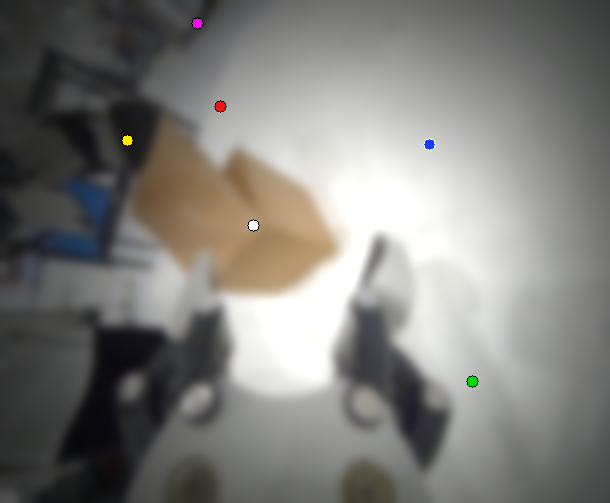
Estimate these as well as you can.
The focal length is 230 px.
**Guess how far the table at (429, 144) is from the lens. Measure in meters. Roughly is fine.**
Roughly 0.15m from the viewpoint.

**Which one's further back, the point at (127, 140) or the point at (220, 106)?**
That would be the point at (220, 106).

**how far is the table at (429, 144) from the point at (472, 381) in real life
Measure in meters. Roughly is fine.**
It comes to 0.15m.

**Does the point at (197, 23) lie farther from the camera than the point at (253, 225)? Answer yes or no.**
yes

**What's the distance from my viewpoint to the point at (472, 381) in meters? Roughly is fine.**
I'd say 0.11m.

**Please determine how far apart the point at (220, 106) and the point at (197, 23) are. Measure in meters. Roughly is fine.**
That's roughly 3.78m.

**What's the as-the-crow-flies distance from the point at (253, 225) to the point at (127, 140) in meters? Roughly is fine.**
Close to 0.13m.

